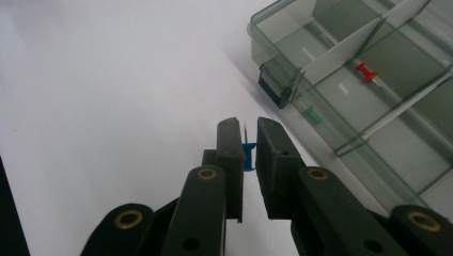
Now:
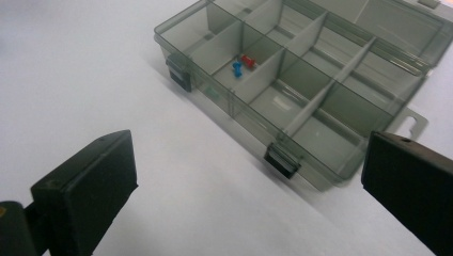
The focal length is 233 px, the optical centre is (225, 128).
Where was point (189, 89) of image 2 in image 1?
[283, 105]
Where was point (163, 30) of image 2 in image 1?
[261, 19]
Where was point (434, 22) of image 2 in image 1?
out of view
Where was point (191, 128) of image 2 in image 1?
hidden
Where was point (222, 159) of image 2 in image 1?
hidden
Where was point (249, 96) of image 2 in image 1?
[369, 132]
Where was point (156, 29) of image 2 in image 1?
[253, 17]
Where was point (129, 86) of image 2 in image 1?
[202, 87]
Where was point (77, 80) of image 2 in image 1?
[140, 69]
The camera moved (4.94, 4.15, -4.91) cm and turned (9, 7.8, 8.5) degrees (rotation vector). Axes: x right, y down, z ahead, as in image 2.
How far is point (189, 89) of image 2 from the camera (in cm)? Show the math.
In image 1: (283, 105)
Lens distortion: small
With the camera's turn undone = (283, 105) rotated by (-9, -7.8, -8.5) degrees = (249, 136)
Shift in x = 249 - 189 = 60 px
Pixels from centre = 249 - 225 = 24 px
Depth = (focal length * move right - pixels from centre * move ahead) / shift = (233 * 4.94 - 24 * (-4.91)) / 60 = (1151.02 - (-117.84)) / 60 = 1268.86 / 60 = 21.1 cm
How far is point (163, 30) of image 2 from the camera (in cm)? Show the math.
In image 1: (261, 19)
Lens distortion: small
With the camera's turn undone = (261, 19) rotated by (-9, -7.8, -8.5) degrees = (215, 60)
Shift in x = 215 - 163 = 52 px
Pixels from centre = 215 - 225 = -10 px
Depth = (focal length * move right - pixels from centre * move ahead) / shift = (233 * 4.94 - (-10) * (-4.91)) / 52 = (1151.02 - 49.1) / 52 = 1101.92 / 52 = 21.2 cm
